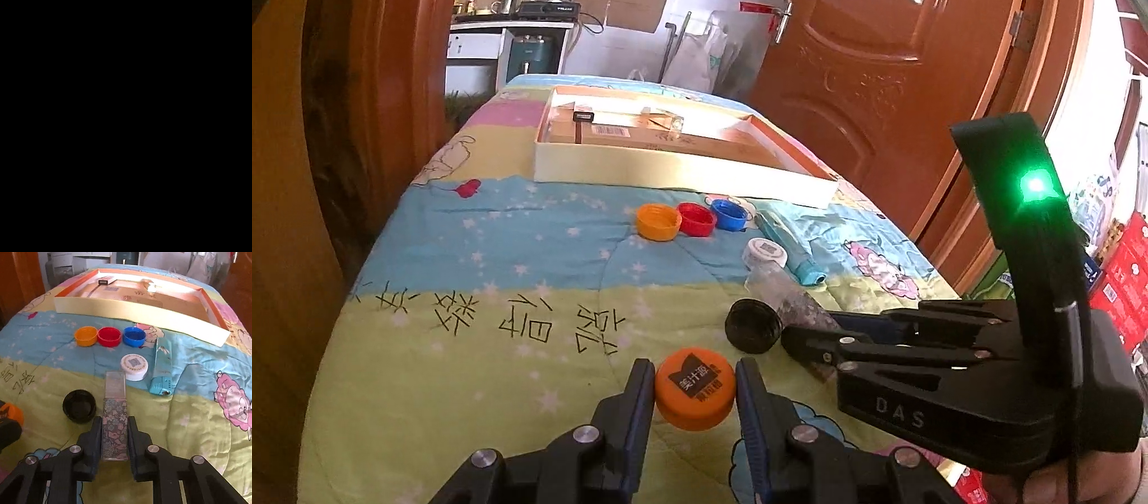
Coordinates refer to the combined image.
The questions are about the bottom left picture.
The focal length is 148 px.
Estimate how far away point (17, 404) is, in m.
0.133
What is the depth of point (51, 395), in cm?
14.2
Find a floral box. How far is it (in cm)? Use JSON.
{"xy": [115, 429], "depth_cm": 10.7}
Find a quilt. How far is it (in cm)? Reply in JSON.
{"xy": [190, 410], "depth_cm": 13.4}
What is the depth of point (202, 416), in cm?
13.0
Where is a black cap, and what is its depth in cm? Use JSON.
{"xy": [79, 405], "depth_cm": 12.9}
